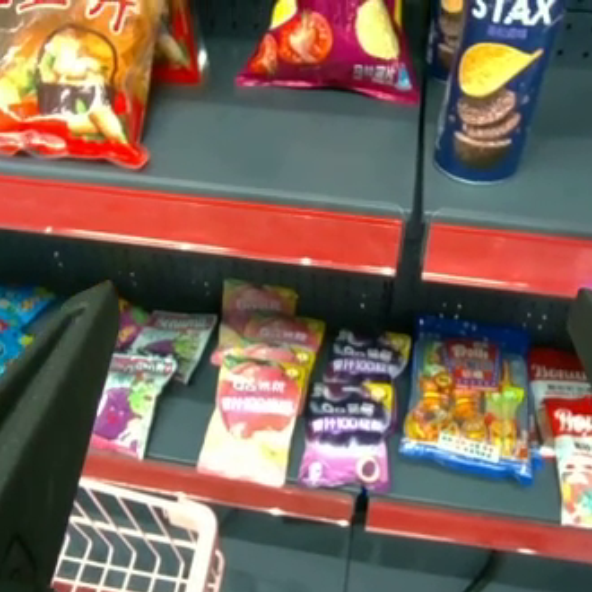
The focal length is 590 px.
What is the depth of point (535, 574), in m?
1.063
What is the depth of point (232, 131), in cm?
49.2
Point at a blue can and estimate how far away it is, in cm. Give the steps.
Pixel: (510, 33)
Edge pixels: (451, 74), (536, 97)
Span in the image = sqrt((536 - 451)**2 + (97 - 74)**2) = 88 px
Actual span ~ 6.0 cm
Depth = focal length * actual span / span in the image = 590 * 6.0 / 88 = 40.2 cm
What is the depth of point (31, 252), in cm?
92.4
